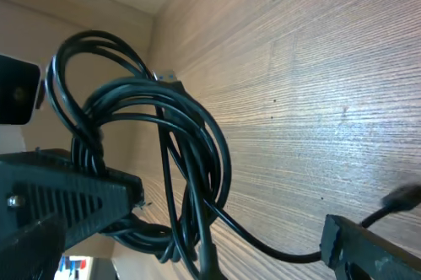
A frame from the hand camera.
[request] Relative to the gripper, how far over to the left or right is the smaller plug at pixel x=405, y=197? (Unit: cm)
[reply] 13.3 cm right
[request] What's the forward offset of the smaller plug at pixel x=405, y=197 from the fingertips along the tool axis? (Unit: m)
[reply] 0.069 m
